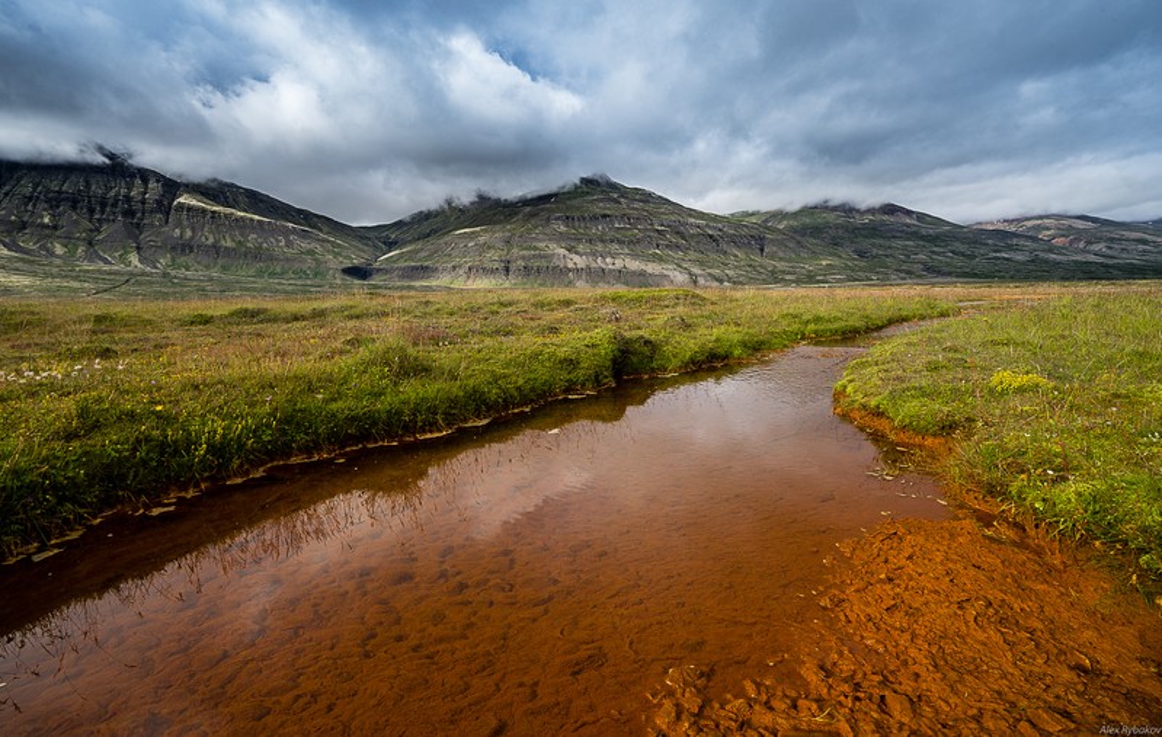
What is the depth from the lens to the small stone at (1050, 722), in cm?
425.8
